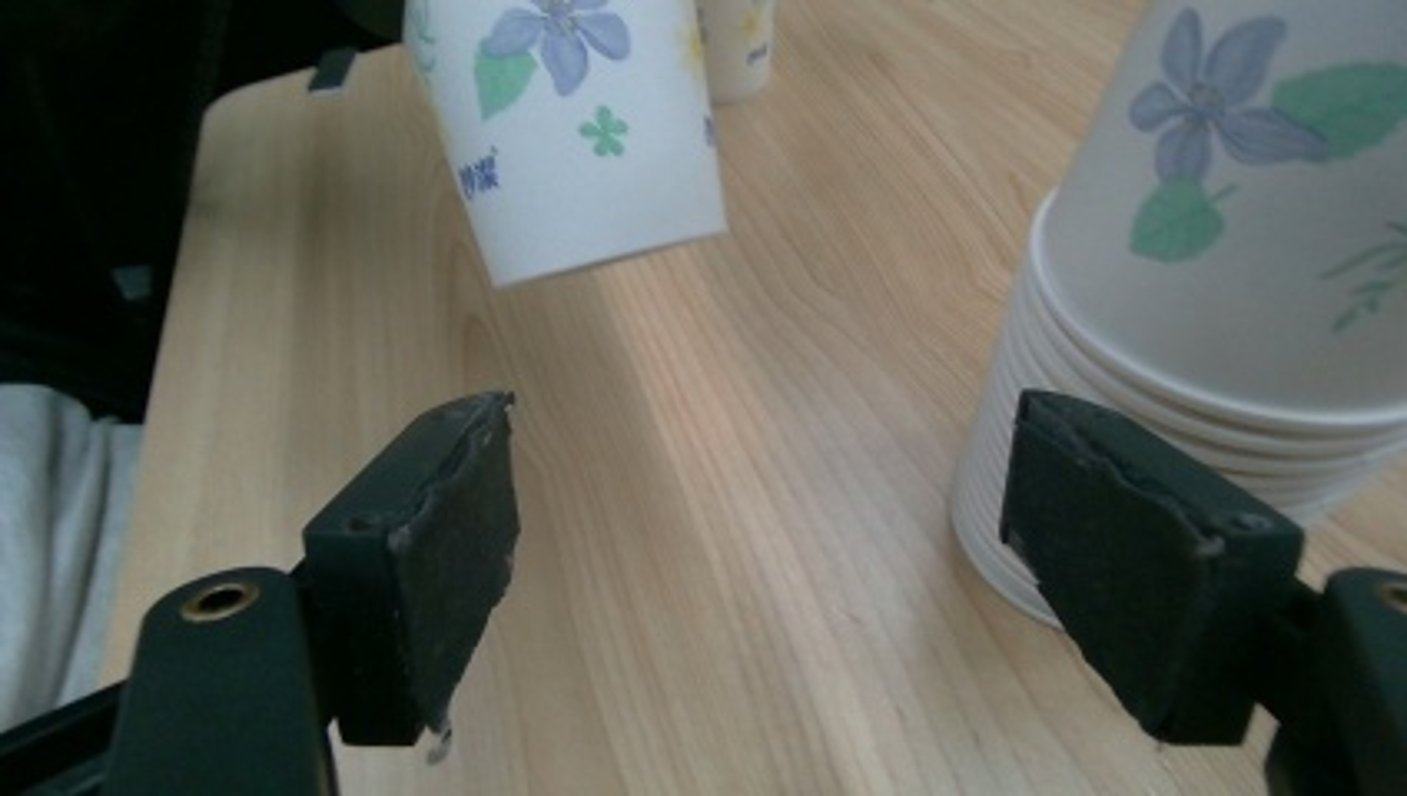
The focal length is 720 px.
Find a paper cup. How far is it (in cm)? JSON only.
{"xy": [565, 77], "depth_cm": 13.0}
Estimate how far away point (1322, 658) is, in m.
0.061
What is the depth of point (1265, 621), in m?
0.066
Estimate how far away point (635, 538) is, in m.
0.214
